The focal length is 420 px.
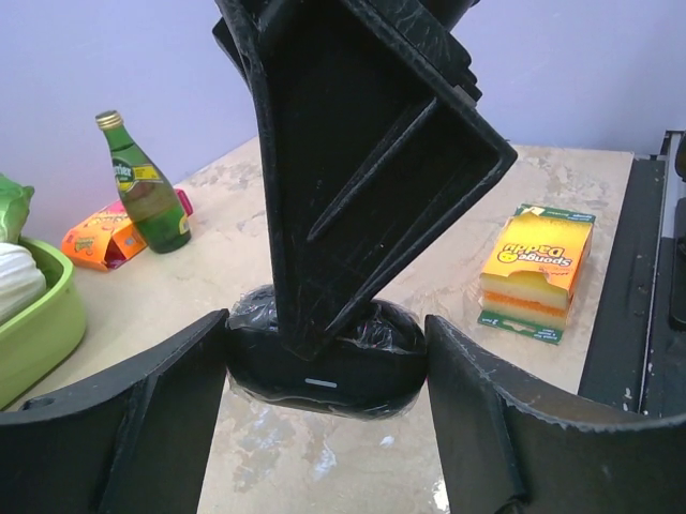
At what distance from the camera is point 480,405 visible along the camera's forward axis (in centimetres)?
8.9

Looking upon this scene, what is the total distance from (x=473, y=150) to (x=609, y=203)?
1.549 feet

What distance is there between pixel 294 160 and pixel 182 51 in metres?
0.76

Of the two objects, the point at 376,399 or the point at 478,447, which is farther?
the point at 376,399

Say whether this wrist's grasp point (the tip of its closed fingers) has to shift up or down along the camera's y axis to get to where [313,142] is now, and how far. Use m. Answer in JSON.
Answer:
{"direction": "up", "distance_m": 0.053}

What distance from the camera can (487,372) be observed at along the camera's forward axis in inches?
3.71

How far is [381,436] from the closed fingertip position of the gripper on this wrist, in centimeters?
18.9

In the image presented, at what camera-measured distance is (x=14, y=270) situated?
379mm

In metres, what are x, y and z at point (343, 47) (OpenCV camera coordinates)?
(-0.001, -0.049, 0.095)

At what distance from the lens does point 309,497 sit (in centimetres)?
27.7

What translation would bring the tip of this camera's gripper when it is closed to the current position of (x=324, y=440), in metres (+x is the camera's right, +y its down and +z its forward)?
(-0.011, 0.109, 0.160)

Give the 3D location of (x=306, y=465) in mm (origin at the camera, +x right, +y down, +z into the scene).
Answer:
(-31, 146, 295)

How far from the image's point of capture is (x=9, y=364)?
37.4 cm

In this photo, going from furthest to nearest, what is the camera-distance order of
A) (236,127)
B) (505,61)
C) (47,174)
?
(236,127), (505,61), (47,174)

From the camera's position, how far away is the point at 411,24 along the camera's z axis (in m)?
0.09

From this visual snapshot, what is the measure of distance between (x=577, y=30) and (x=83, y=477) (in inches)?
27.59

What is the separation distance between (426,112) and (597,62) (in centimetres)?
62.4

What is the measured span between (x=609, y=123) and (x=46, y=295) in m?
0.74

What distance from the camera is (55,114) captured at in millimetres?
580

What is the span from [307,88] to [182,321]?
40.4 centimetres

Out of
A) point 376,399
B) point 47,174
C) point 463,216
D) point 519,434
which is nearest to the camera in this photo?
point 519,434

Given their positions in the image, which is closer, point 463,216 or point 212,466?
point 212,466

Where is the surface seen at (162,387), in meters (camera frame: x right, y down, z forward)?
(-0.042, 0.028, 0.092)

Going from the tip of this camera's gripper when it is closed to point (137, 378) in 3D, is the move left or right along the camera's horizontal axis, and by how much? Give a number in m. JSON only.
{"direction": "left", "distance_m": 0.036}

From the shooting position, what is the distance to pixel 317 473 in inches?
11.37

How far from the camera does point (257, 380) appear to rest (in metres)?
0.13
